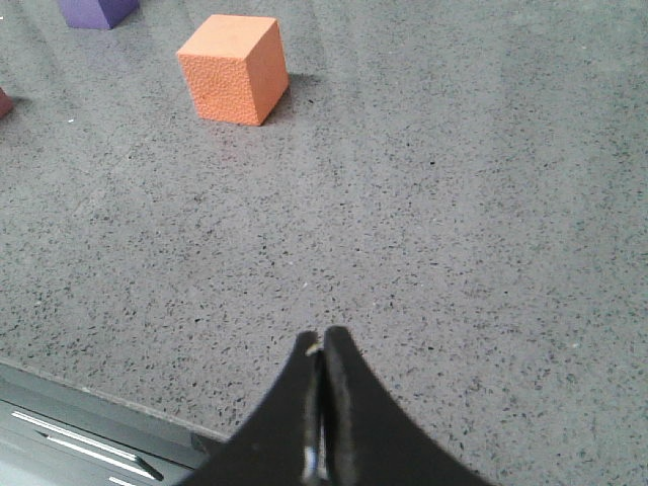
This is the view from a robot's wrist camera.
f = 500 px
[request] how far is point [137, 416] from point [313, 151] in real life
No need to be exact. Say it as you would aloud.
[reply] two hundred fourteen millimetres
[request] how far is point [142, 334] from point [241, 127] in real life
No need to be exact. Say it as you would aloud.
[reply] one hundred ninety-three millimetres
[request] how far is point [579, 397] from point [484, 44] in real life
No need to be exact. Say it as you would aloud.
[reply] three hundred twenty-six millimetres
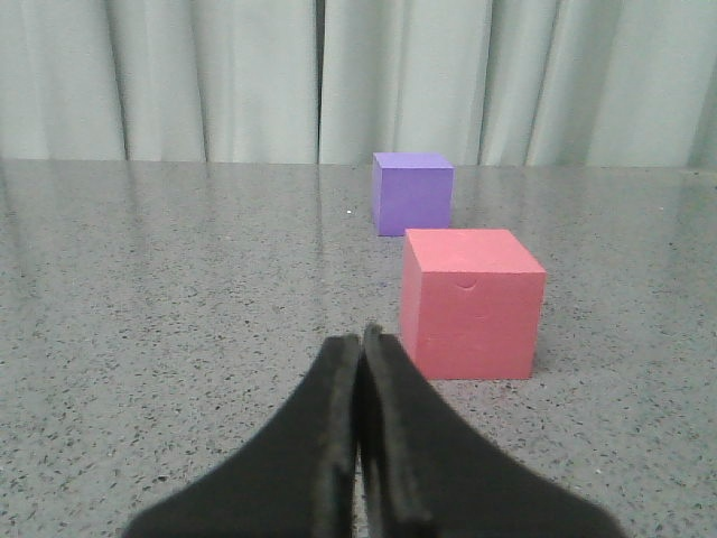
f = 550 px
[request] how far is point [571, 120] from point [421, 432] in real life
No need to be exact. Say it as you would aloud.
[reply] seven hundred twenty-three millimetres
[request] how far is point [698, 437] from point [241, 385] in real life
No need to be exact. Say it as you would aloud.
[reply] two hundred nine millimetres
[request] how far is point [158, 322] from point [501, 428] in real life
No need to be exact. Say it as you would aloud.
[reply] two hundred one millimetres
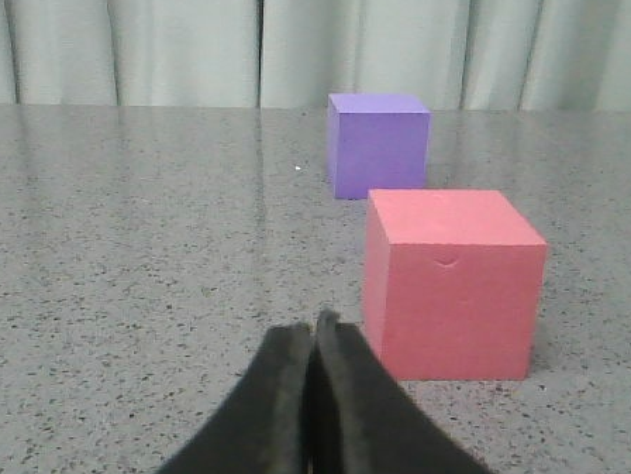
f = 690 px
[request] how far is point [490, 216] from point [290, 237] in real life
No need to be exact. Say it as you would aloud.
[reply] one hundred fifty-two millimetres
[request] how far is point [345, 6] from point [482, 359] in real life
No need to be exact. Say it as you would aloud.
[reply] four hundred ninety-nine millimetres
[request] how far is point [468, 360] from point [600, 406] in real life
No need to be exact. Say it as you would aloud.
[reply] fifty-one millimetres
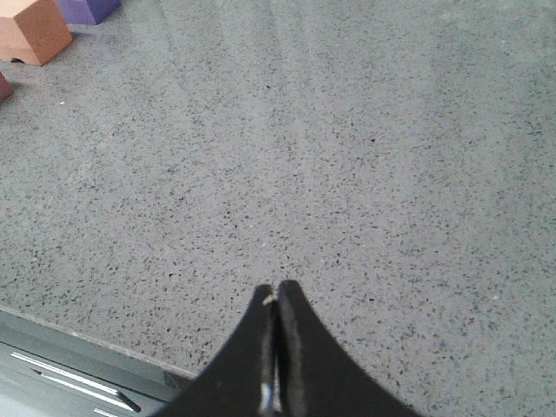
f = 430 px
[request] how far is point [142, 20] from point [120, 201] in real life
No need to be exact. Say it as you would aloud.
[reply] three hundred fourteen millimetres
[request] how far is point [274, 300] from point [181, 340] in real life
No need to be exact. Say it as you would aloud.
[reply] one hundred seventy-four millimetres
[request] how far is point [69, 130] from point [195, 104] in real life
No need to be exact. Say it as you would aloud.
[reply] one hundred twenty-two millimetres
